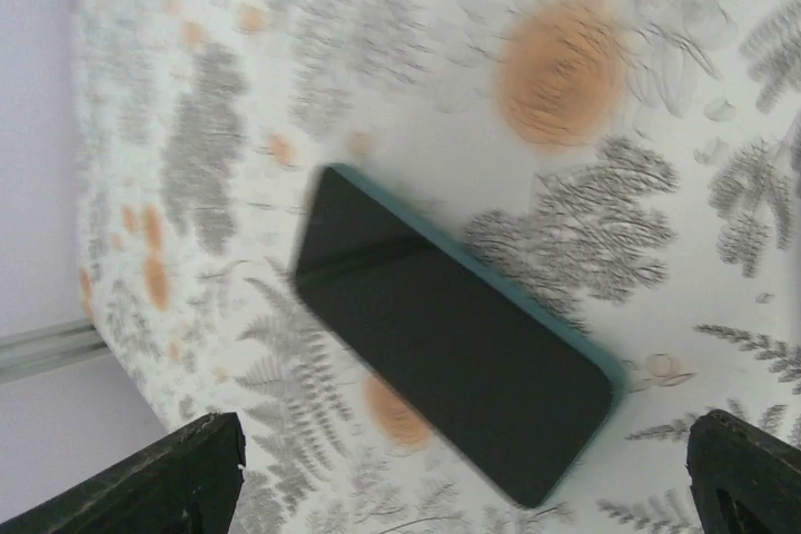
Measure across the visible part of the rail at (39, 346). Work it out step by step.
True size ≈ 4.0 cm
Edge pixels: (35, 330), (45, 370)
Apparent size = √((45 − 35)² + (370 − 330)²) = 41 px
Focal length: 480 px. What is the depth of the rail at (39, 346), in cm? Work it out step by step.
Distance from the camera = focal length × true size / apparent size = 480 × 4.0 / 41 = 46.8 cm
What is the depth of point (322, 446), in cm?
25.5
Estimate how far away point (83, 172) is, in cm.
39.6
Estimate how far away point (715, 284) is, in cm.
12.7
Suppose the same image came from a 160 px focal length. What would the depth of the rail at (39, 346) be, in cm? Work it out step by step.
Distance from the camera = focal length × true size / apparent size = 160 × 4.0 / 41 = 15.6 cm
